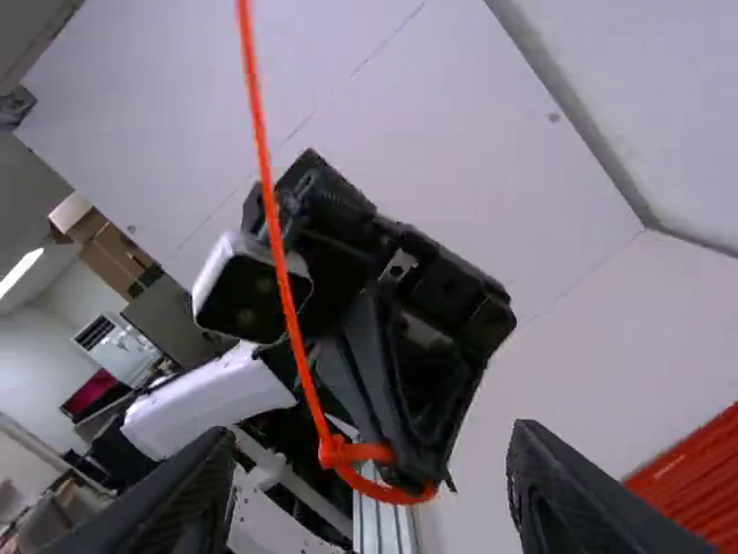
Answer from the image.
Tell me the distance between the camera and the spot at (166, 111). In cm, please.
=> I'd say 80.1 cm.
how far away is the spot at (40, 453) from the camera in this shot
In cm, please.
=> 335.1 cm.
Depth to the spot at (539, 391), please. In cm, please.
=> Maybe 78.9 cm.
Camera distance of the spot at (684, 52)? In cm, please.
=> The spot at (684, 52) sits about 52.8 cm away.
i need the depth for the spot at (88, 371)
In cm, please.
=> Its depth is about 508.5 cm.
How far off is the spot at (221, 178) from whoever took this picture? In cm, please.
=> Looks like 84.2 cm.
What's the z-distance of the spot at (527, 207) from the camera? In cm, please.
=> The spot at (527, 207) sits about 88.8 cm away.
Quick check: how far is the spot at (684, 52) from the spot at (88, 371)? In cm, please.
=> I get 593.0 cm.
